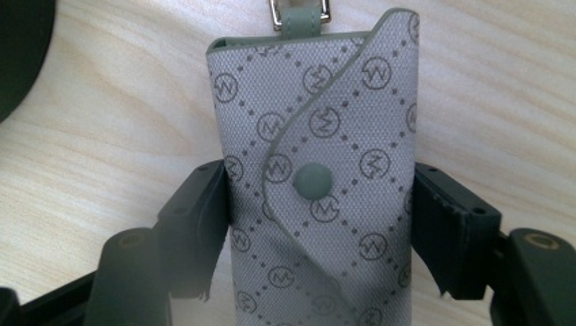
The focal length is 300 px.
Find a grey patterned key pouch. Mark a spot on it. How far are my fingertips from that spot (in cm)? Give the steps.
Where the fingertips would meet: pixel (310, 179), depth ≈ 11.2 cm
Grey patterned key pouch: pixel (314, 91), depth ≈ 7.0 cm
Forward = object depth − fingertip depth = 7.0 − 11.2 = -4.2 cm
Right of the fingertips ≈ -0.2 cm
Down from the fingertips ≈ -2.3 cm
Total distance = √(forward² + right² + down²) = √((-4.2)² + (-0.2)² + (-2.3)²) = 4.8 cm
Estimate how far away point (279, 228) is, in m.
0.078
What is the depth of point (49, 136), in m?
0.114
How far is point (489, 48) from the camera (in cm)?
9.6
